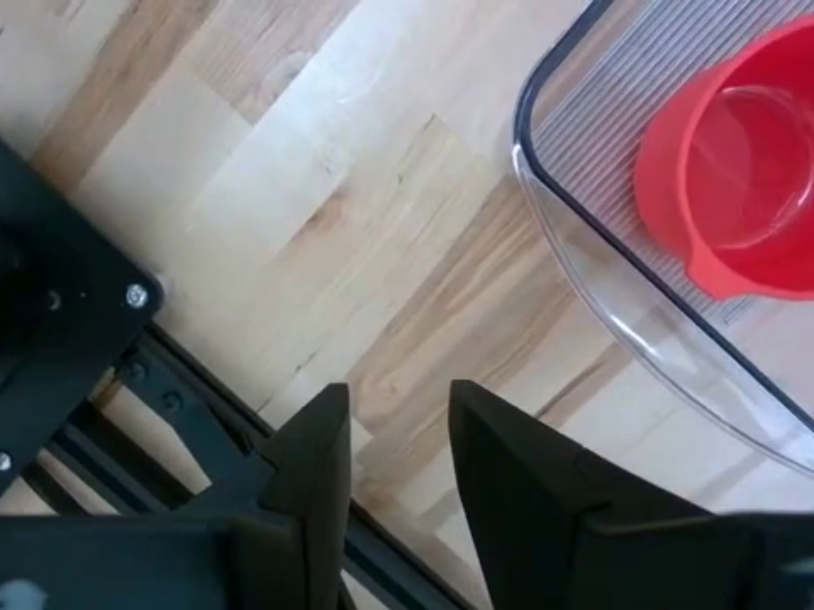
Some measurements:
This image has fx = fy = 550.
The photo shows the black frame rail at (219, 426), relative to the red cup at (758, 177), on the left.
the on-screen vertical direction for getting the red cup at (758, 177) to the black frame rail at (219, 426) is down
